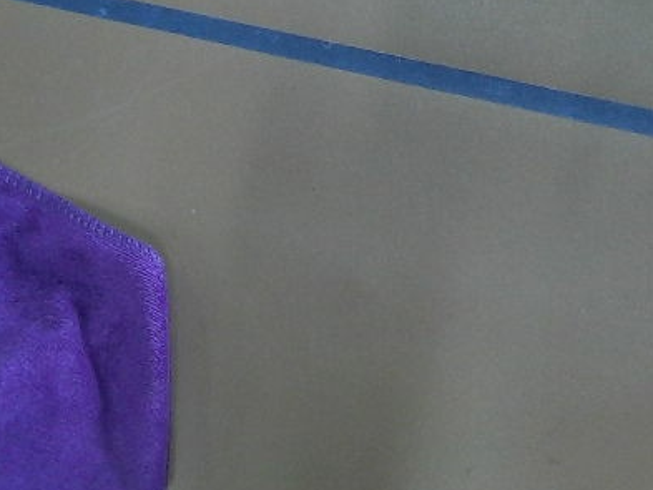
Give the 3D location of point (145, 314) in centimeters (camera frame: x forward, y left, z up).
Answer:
(31.5, 7.5, -2.9)

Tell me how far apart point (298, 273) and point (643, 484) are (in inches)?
6.36

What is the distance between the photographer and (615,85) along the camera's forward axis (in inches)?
12.08

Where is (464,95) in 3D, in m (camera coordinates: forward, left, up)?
(0.314, -0.055, 0.060)

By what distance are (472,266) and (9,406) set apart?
188 mm

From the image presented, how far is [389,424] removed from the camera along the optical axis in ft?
1.029

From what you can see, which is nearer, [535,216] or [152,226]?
[535,216]

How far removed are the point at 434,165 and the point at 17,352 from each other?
18.2 cm

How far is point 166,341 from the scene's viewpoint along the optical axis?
0.316 m

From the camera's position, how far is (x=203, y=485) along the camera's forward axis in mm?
323

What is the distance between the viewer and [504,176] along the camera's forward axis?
311 mm

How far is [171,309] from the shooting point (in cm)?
32.7

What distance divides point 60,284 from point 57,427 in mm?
61

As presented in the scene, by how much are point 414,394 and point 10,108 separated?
0.213 m

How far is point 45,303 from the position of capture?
12.67 inches

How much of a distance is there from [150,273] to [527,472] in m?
0.173

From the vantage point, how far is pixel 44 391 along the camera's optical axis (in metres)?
0.300

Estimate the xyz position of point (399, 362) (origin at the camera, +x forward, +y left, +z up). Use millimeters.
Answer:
(314, -30, -49)

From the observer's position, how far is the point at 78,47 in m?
0.334
